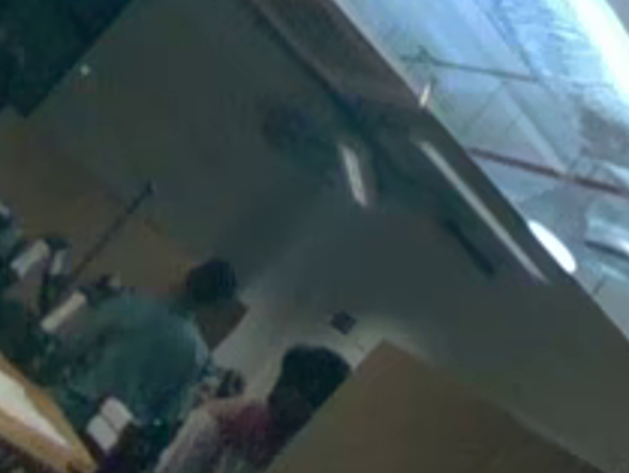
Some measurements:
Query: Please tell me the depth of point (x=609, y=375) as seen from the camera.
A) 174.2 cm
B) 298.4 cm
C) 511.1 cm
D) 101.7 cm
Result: D)
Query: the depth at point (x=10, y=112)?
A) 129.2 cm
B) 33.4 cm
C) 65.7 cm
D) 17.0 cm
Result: C)
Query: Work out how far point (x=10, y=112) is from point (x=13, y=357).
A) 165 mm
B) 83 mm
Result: A)
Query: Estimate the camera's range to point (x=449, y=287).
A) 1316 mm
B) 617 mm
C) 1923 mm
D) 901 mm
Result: D)
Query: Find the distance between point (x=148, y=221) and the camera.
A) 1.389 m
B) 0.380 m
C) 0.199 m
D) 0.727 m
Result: D)
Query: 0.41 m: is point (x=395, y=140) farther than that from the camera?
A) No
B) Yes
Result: B)
